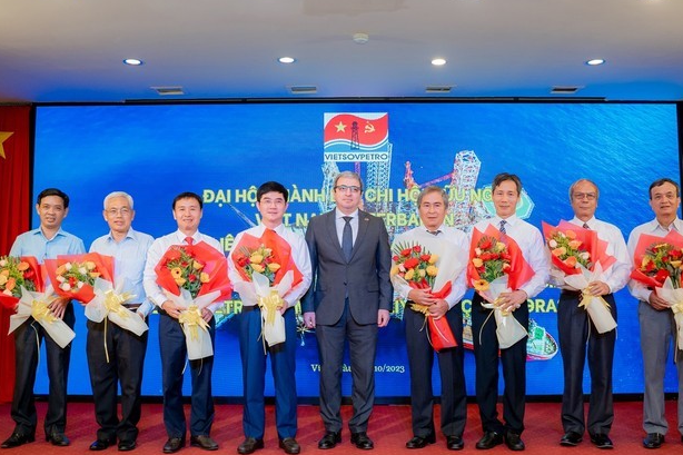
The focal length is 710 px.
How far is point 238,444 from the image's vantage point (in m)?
4.68

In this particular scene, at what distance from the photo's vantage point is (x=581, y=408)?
4542mm

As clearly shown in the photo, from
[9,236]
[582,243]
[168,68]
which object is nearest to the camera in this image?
[582,243]

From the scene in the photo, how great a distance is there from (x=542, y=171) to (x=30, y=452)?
4720 millimetres

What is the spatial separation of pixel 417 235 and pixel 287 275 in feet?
2.90

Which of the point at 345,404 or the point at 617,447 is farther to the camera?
the point at 345,404

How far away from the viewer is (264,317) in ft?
14.6

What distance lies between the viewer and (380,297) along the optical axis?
4646 millimetres

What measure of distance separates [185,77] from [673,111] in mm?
4512

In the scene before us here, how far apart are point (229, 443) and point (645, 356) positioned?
9.19 ft

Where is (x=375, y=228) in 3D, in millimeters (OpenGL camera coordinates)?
(221, -7, -4628)

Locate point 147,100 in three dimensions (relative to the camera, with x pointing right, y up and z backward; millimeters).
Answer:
(-1816, 1188, -6653)

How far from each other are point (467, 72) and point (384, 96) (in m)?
1.03

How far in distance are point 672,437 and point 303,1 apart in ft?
12.3

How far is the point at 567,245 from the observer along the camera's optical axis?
172 inches

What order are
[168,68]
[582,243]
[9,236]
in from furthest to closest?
[9,236], [168,68], [582,243]

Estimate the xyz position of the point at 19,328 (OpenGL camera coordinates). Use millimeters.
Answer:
(-2153, -676, -4802)

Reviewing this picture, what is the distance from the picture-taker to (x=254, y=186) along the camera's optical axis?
6.55 meters

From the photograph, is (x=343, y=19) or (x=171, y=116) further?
(x=171, y=116)

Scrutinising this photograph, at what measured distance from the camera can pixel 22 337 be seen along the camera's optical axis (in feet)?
15.7

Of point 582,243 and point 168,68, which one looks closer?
point 582,243

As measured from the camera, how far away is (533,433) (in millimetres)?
4978

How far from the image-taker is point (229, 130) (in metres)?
6.63
